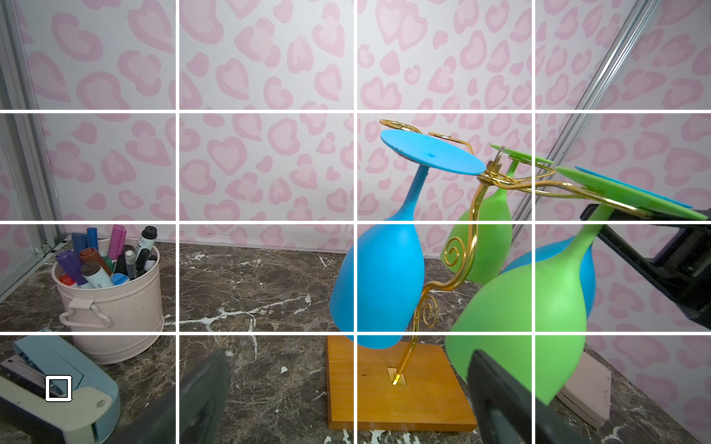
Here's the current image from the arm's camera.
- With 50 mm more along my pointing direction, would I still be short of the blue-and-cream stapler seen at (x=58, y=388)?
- yes
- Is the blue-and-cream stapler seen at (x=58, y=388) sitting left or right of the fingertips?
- left
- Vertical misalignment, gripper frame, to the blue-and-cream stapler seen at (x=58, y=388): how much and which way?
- 167 mm down
